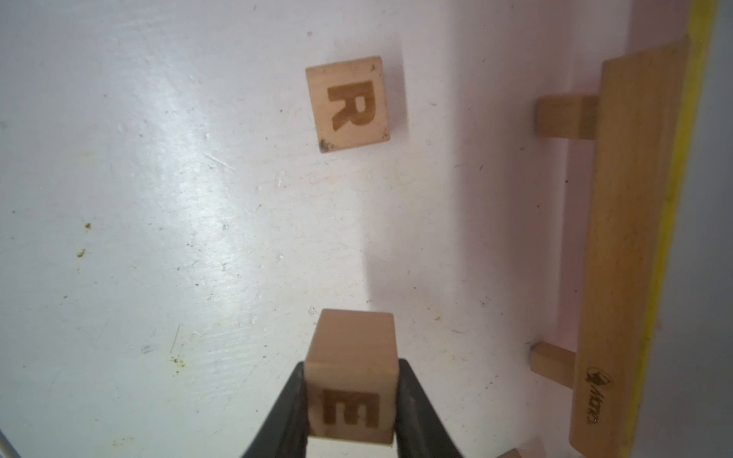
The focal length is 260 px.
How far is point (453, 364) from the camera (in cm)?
18.2
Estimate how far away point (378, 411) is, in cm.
8.2
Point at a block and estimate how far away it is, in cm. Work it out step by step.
Pixel: (344, 84)
Endpoints: (313, 110), (385, 97)
Size in the image = √((385 − 313)² + (110 − 97)²) = 73 px
Real size ≈ 2.9 cm
Distance = focal length × real size / size in the image = 260 × 2.9 / 73 = 10.3 cm
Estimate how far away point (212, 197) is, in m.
0.133
